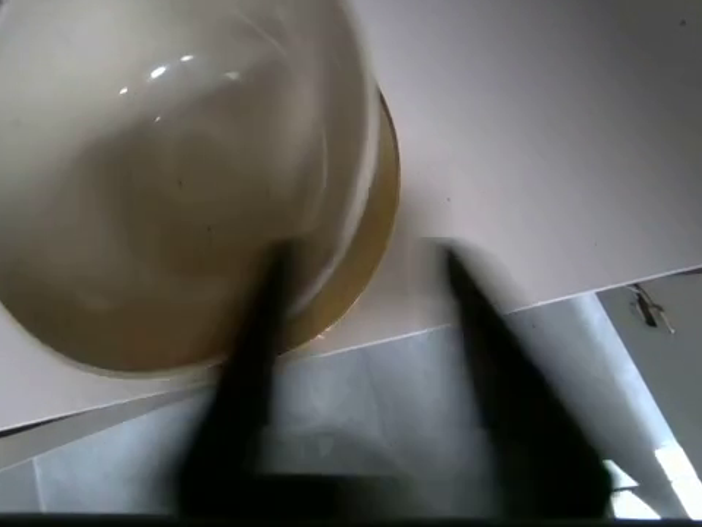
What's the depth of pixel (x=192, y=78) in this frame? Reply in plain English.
Looking through the camera, pixel (x=192, y=78) is about 162 mm away.
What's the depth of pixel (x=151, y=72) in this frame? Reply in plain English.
Looking through the camera, pixel (x=151, y=72) is about 159 mm away.
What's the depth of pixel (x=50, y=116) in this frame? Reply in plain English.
Looking through the camera, pixel (x=50, y=116) is about 151 mm away.
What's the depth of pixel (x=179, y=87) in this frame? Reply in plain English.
Looking through the camera, pixel (x=179, y=87) is about 163 mm away.
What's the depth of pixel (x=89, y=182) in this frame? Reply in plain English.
Looking through the camera, pixel (x=89, y=182) is about 162 mm away.
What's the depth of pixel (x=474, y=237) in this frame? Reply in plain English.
Looking through the camera, pixel (x=474, y=237) is about 182 mm away.
